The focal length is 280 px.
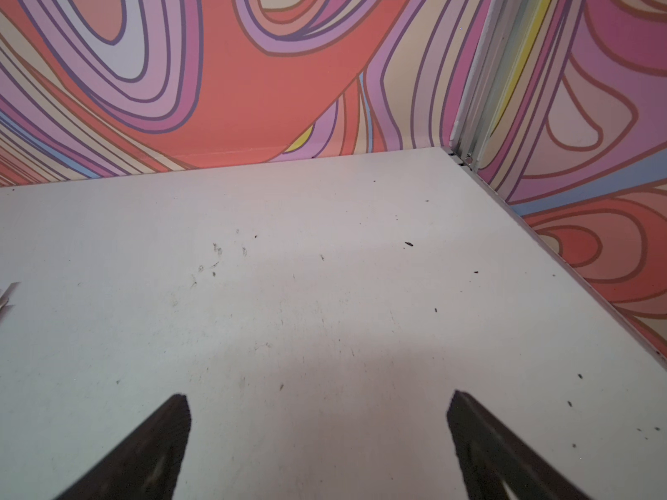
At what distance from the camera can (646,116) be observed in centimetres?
23.6

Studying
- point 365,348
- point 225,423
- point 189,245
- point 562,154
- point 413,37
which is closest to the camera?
point 225,423

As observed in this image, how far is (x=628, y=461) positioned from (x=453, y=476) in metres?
0.096

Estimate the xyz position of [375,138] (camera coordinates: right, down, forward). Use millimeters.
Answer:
(62, -155, 423)

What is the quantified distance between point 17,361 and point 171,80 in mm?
306

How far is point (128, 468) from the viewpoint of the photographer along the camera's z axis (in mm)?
63

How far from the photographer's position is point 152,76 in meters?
0.325

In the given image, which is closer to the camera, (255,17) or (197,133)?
(255,17)

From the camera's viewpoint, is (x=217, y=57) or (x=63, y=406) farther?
(x=217, y=57)

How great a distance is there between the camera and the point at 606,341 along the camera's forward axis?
0.691 feet

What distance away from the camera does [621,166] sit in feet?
0.838

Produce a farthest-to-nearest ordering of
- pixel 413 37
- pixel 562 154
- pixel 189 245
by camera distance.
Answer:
pixel 413 37 → pixel 562 154 → pixel 189 245

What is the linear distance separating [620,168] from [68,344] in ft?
1.520

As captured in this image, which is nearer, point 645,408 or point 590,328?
point 645,408

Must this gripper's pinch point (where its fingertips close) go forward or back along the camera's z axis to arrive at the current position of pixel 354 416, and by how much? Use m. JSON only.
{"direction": "forward", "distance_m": 0.075}

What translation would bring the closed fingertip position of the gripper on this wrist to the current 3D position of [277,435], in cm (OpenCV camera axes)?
(-2.6, 5.0, 6.6)

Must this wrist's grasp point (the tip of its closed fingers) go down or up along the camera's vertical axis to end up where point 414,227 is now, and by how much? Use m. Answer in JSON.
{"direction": "up", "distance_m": 0.072}

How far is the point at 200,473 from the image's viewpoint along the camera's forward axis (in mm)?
146

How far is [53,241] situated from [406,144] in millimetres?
453

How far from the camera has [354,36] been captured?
338mm

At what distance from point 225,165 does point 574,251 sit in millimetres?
437

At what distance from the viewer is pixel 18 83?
12.05 inches

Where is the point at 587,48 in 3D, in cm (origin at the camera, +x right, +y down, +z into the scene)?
(23.3, -17.4, 27.2)

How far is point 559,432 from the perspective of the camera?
0.553ft

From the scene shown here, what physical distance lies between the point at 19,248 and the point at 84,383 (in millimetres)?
188

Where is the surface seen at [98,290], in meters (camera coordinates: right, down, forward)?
(-0.200, 0.032, 0.227)

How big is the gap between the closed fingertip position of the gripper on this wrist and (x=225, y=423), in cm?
10.1
